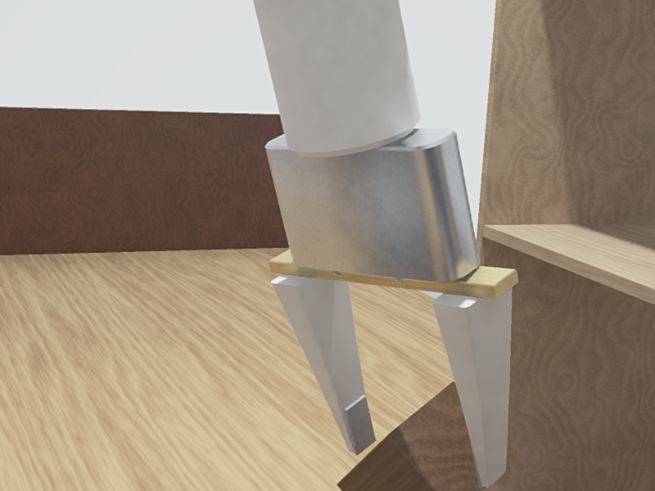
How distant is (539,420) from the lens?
707mm

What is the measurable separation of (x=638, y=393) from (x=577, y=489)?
0.075 metres

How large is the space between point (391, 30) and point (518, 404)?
35.2cm

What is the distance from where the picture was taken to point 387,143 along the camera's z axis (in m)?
0.423

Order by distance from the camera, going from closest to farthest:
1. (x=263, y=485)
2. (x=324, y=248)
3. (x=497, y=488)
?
(x=324, y=248) < (x=497, y=488) < (x=263, y=485)

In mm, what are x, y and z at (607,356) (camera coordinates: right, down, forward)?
(181, 72, 714)

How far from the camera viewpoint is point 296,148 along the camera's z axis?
43.0cm

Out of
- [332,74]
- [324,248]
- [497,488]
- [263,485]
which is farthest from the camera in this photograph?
[263,485]

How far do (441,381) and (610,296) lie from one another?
1.537 feet

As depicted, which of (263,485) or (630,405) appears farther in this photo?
(263,485)

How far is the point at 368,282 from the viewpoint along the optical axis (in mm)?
460

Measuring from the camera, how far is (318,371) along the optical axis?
1.640ft

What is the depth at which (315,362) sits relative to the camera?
49.7cm

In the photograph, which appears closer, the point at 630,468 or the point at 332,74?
the point at 332,74

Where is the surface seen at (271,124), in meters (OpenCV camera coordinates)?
(-0.092, -0.198, 1.802)

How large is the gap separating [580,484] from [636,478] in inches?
1.70

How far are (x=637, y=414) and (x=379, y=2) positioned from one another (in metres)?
0.425

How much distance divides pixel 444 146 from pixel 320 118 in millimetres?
48

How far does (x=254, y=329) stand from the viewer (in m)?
1.323

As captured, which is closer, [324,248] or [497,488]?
[324,248]

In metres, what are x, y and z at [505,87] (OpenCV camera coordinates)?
(0.106, -0.094, 0.654)

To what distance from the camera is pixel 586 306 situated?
0.702 meters

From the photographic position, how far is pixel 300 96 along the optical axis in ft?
1.366
